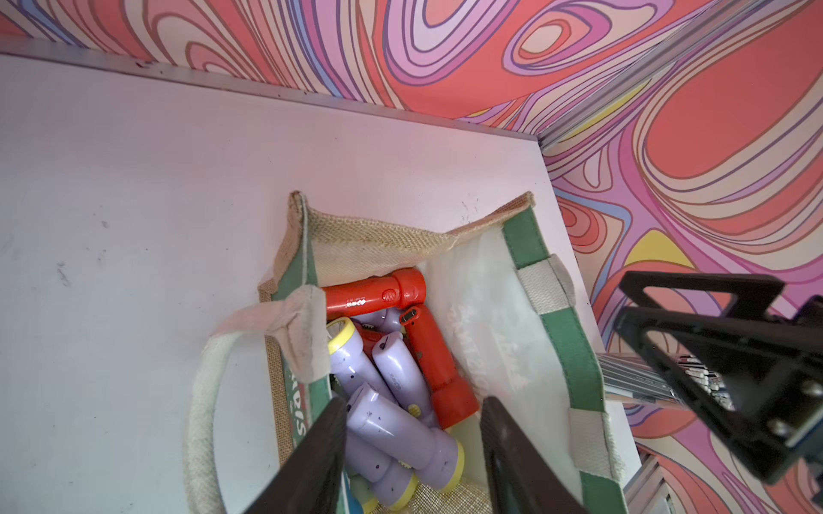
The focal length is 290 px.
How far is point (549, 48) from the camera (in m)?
0.487
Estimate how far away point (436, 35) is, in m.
0.421
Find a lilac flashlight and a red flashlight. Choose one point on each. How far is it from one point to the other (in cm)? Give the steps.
Lilac flashlight: pixel (392, 357), depth ≈ 30.0 cm
Red flashlight: pixel (455, 404), depth ≈ 29.8 cm
Offset in the image plane ≈ 7.9 cm
Depth offset = 30.0 − 29.8 = 0.2 cm
Straight-line distance = √(offset in the image plane² + depth offset²) = √(7.9² + 0.2²) = 7.9 cm
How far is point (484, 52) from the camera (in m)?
0.469
